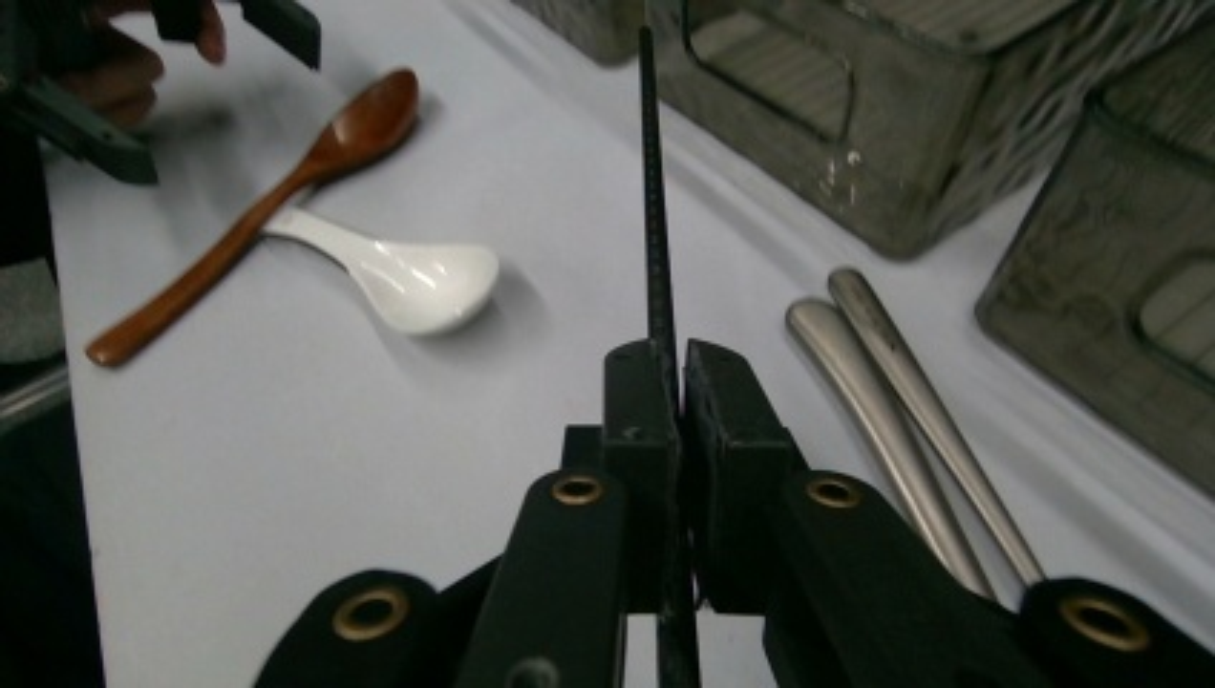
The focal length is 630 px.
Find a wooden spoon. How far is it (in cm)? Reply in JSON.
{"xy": [368, 127], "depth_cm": 28.6}
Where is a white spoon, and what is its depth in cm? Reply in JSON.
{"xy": [428, 282], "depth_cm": 22.7}
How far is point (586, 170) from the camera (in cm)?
26.8
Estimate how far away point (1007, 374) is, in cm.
18.6
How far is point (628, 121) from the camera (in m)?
0.28
